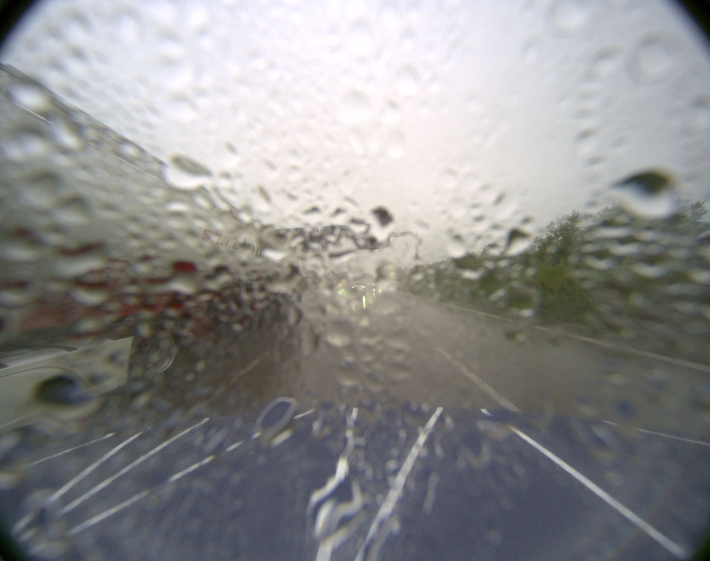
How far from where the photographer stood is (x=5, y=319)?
274 centimetres

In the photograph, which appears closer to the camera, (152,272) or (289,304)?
(152,272)

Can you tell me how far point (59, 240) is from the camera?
2.67 m

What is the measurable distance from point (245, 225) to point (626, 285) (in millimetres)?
11168

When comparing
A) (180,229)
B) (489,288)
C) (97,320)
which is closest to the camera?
(97,320)

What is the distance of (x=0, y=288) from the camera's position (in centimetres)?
255

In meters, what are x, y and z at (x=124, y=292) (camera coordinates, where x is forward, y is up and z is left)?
(3.64, -0.14, 3.39)

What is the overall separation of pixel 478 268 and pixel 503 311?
56055mm

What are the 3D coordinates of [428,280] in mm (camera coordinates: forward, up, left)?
(27802, 264, -8009)

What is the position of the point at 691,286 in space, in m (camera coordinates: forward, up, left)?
(5.86, -0.07, -7.88)

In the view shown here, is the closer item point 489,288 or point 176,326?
point 176,326

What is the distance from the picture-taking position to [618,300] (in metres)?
7.03

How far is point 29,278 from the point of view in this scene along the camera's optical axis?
2.60 metres

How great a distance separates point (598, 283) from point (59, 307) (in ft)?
44.9

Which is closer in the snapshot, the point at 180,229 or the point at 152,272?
the point at 152,272

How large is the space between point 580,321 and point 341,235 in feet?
97.7

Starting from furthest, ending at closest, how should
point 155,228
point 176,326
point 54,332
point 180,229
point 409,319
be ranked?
1. point 409,319
2. point 176,326
3. point 180,229
4. point 155,228
5. point 54,332

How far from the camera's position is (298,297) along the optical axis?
45.7ft

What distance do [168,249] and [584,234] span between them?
1684 inches

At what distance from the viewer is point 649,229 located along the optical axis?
27385mm

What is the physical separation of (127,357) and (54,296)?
41.9 inches

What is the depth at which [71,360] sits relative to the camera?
2.95m

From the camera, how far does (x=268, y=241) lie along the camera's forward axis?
10.2m
